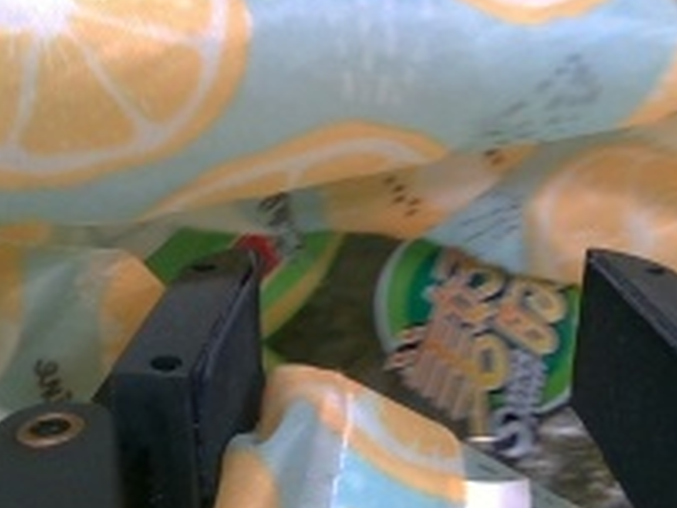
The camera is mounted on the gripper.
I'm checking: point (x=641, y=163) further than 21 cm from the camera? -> no
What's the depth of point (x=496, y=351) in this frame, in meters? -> 0.161 m
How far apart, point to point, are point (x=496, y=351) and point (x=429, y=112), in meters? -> 0.058 m
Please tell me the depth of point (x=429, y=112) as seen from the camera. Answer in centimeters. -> 13.2 cm
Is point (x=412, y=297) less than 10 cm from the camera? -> no
